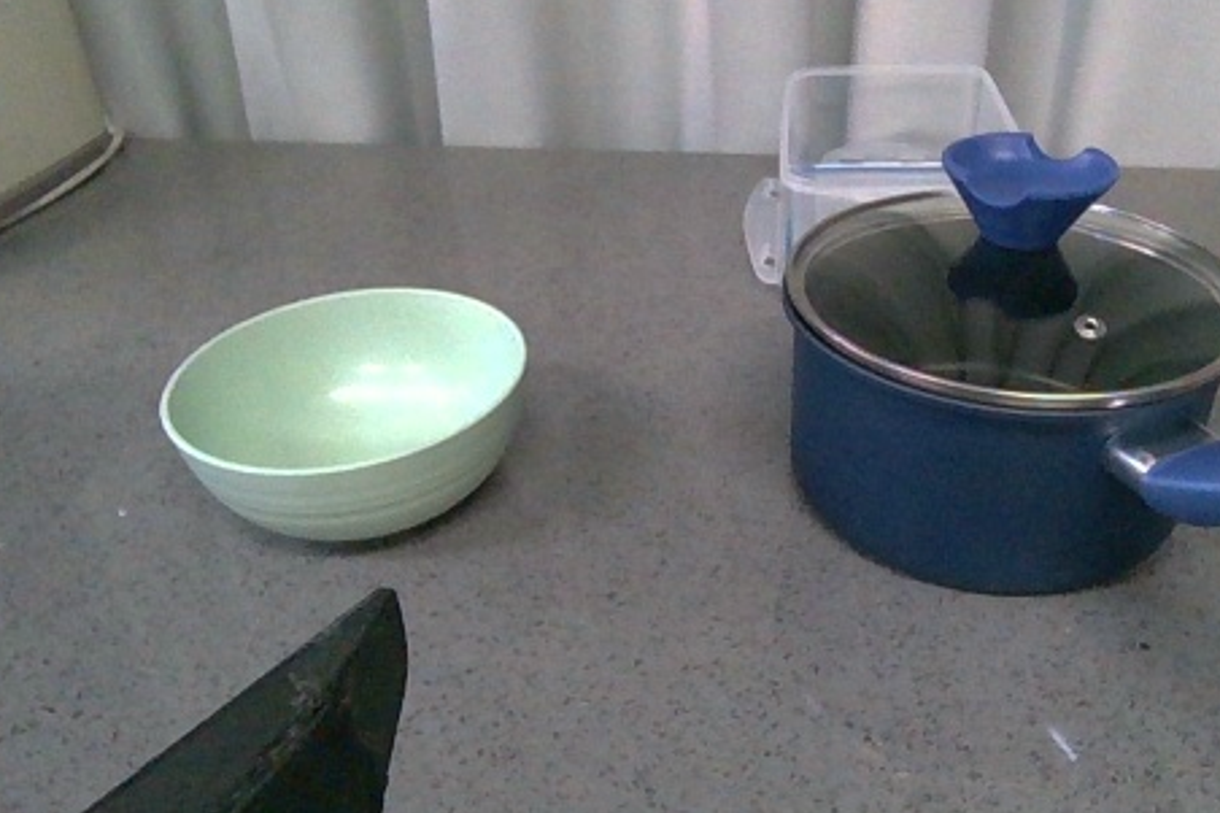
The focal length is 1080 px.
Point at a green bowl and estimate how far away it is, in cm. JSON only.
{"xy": [341, 417], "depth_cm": 45.8}
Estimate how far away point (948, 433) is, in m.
0.344
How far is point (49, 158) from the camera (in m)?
0.689
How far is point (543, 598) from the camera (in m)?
0.382
